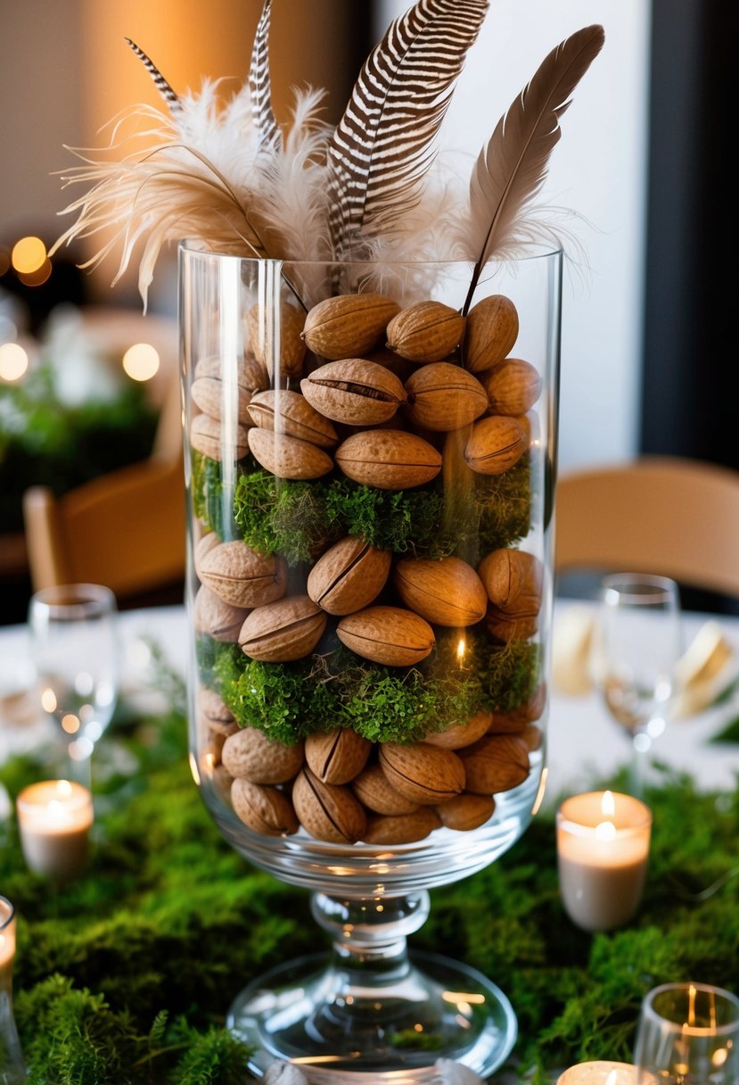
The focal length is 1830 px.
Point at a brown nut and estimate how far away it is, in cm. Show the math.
Position in the image: (353, 392)
Edges: (300, 385), (405, 397)
Span in pixels = √((405 − 300)² + (397 − 385)²) = 106 px
Real span ≈ 4.3 cm
Depth = focal length × real span / span in pixels = 1830 × 4.3 / 106 = 74.2 cm
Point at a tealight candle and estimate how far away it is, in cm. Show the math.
Position in the image: (603, 857)
Edges: (598, 930), (606, 791)
Span in pixels = √((606 − 598)² + (930 − 791)²) = 139 px
Real span ≈ 7.0 cm
Depth = focal length × real span / span in pixels = 1830 × 7.0 / 139 = 92.2 cm
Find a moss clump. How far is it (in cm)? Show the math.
Position in the image: (376, 689)
Edges: (224, 699), (536, 679)
Span in pixels = √((536 − 224)² + (699 − 679)²) = 313 px
Real span ≈ 13.1 cm
Depth = focal length × real span / span in pixels = 1830 × 13.1 / 313 = 76.6 cm
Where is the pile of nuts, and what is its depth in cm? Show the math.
Position in the image: (381, 441)
Edges: (358, 840), (381, 297)
Span in pixels = √((381 − 358)² + (840 − 297)²) = 543 px
Real span ≈ 22.7 cm
Depth = focal length × real span / span in pixels = 1830 × 22.7 / 543 = 76.5 cm
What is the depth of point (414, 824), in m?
0.780
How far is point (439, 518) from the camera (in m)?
0.762
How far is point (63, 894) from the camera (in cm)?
96.8
